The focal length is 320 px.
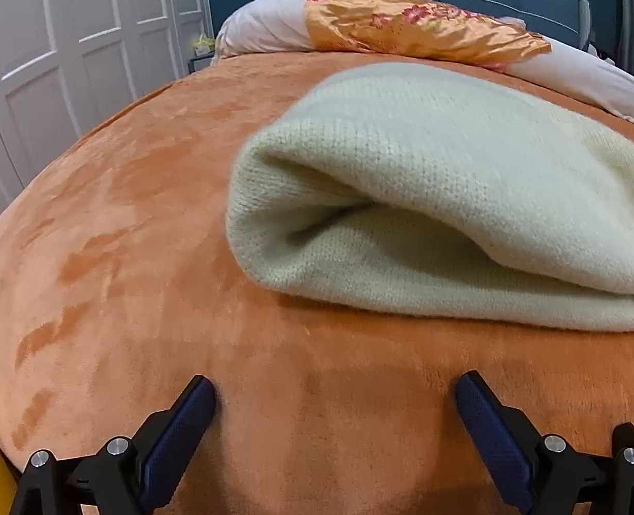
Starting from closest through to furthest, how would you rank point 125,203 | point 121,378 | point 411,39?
point 121,378
point 125,203
point 411,39

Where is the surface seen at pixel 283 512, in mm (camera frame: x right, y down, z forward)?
(-11, 71, 69)

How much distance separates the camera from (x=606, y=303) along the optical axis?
0.096 meters

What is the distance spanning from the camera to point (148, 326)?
0.124m

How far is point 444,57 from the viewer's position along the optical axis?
74.4 centimetres

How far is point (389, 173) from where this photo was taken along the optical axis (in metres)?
0.078

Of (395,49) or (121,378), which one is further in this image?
(395,49)

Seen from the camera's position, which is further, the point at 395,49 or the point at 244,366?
the point at 395,49

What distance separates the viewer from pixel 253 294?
0.133 meters

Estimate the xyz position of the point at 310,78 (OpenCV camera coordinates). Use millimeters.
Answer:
(-15, -307, 483)

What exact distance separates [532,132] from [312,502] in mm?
166

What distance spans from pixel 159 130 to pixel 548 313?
41.2 cm

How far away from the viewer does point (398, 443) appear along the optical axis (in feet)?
0.271

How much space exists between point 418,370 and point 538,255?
0.183 ft

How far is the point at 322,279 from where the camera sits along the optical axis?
0.344 ft

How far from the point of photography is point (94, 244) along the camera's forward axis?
6.87 inches

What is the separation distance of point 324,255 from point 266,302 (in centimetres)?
4.0

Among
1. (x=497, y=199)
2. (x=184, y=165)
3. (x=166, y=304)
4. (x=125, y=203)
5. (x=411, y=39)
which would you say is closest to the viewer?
(x=497, y=199)

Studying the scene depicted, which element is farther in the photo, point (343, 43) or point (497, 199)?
point (343, 43)

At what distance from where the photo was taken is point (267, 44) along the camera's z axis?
88.0 centimetres

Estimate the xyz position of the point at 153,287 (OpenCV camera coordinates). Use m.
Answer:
(-0.081, 0.013, 0.142)

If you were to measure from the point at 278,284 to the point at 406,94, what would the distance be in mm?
86

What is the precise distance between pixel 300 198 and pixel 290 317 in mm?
51
